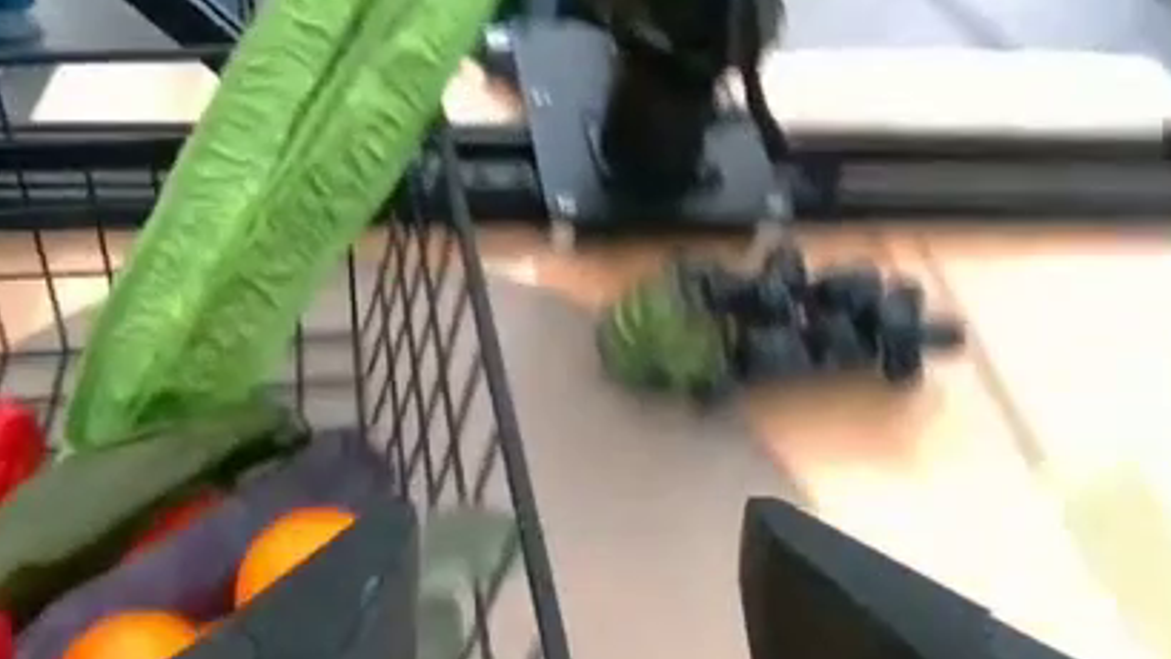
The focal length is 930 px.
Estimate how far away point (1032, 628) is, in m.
0.32
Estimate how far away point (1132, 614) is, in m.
0.33
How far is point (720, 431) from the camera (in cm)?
38.4
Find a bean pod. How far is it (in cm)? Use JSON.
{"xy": [322, 161], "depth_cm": 30.5}
